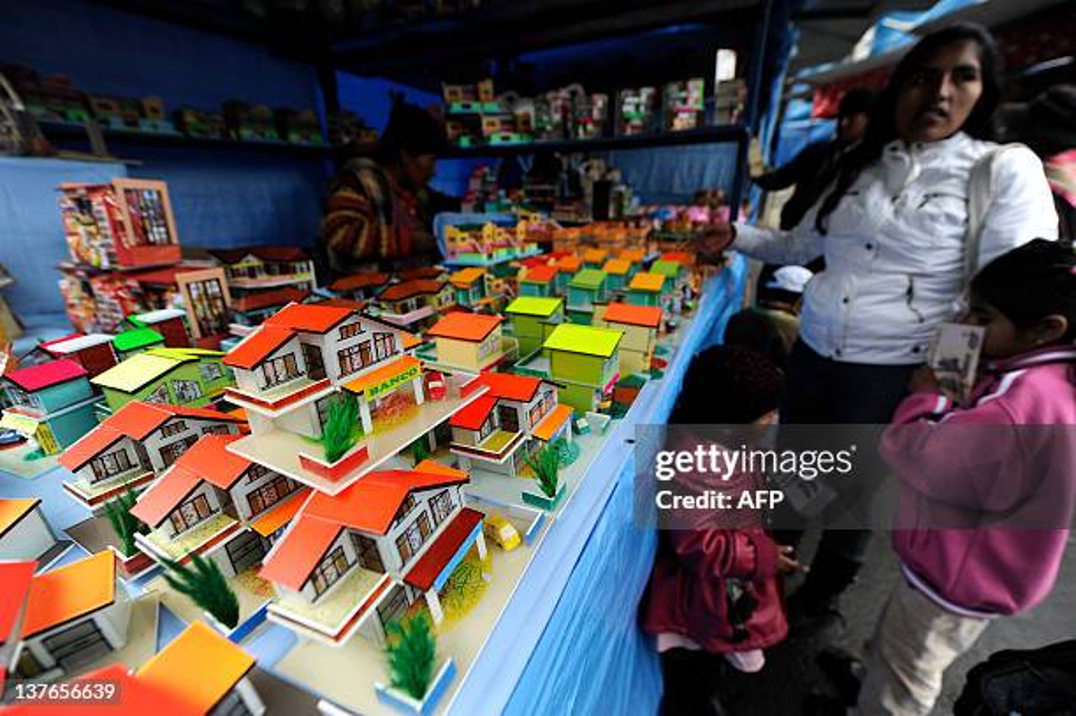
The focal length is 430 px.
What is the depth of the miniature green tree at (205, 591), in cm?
69.0
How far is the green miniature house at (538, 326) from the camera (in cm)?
160.4
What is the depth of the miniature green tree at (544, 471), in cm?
94.9
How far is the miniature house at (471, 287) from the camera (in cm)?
199.3
